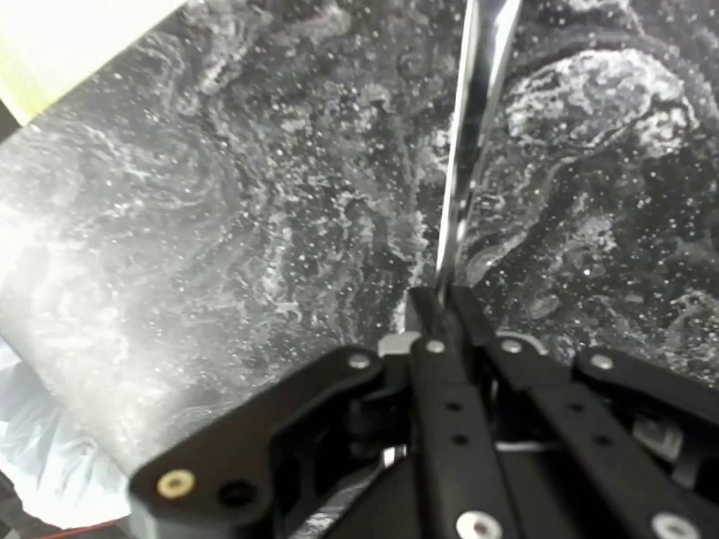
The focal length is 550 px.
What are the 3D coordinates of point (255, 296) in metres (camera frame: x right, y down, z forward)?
(-0.055, 0.014, 0.288)

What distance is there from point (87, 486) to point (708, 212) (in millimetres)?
800

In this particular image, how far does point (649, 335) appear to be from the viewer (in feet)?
0.823

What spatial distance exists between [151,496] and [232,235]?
0.202 metres

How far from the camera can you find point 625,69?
0.203m

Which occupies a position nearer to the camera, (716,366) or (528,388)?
(528,388)

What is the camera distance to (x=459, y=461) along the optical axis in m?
0.084

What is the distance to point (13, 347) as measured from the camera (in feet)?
1.162

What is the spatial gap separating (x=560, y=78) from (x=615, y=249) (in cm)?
7.6

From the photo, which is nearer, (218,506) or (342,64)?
(218,506)

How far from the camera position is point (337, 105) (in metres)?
0.231

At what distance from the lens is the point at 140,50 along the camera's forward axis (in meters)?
0.239

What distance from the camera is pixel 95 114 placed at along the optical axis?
258 millimetres

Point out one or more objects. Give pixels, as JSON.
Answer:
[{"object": "slim silver fork", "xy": [476, 105]}]

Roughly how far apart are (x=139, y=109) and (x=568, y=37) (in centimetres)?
18.5

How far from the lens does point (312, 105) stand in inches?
9.19

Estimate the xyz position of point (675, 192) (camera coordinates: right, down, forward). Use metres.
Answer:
(0.124, -0.030, 0.220)

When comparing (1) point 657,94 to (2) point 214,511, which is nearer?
(2) point 214,511
